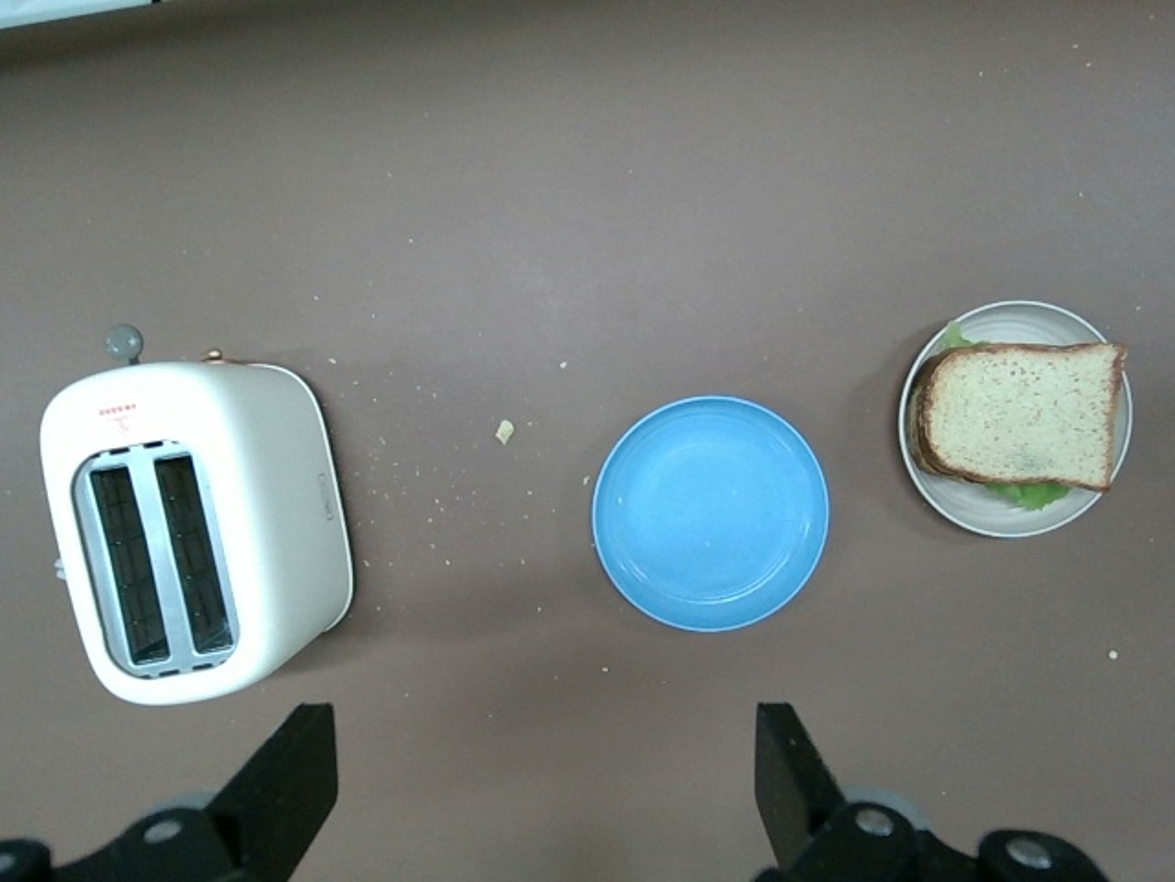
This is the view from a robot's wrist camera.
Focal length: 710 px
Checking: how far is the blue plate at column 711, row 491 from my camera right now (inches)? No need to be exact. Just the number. 24
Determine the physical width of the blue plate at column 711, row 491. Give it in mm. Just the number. 199
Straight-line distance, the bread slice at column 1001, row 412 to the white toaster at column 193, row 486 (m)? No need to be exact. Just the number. 0.61
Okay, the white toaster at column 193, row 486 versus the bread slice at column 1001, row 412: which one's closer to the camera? white toaster
